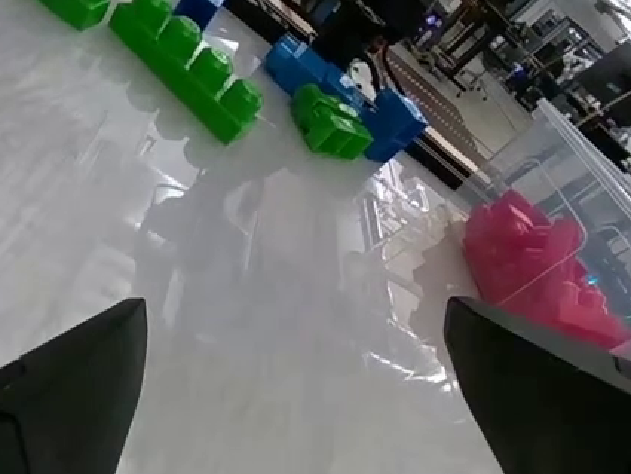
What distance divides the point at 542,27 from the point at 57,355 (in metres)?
5.80

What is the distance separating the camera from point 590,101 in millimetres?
3878

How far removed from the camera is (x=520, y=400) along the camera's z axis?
86 millimetres

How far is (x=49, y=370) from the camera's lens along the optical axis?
6.4 centimetres

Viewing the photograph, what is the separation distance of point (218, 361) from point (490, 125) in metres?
5.12

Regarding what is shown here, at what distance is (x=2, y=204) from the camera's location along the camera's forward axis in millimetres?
193

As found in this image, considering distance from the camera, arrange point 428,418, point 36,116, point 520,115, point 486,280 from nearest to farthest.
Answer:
point 36,116
point 428,418
point 486,280
point 520,115

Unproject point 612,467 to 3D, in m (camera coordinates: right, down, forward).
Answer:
(0.039, 0.031, 0.069)

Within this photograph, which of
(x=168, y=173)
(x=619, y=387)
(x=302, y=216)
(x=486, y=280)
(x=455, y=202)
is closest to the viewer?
(x=619, y=387)

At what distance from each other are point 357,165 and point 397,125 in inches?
2.34

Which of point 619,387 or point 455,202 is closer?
point 619,387

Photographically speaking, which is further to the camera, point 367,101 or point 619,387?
point 367,101

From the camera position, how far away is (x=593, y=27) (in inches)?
191.37

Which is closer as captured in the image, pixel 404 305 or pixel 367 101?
pixel 404 305

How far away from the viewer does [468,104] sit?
5.08 m

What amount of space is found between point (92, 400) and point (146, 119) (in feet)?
0.87

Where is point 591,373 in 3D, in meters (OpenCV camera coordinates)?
(0.038, 0.019, 0.073)

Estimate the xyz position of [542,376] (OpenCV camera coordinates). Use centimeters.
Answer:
(3.5, 2.2, 8.1)

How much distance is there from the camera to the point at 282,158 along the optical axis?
40.3cm

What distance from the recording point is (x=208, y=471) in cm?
19.0

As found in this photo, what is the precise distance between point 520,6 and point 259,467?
5.79 metres

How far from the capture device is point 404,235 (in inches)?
18.68

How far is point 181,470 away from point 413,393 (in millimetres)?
186
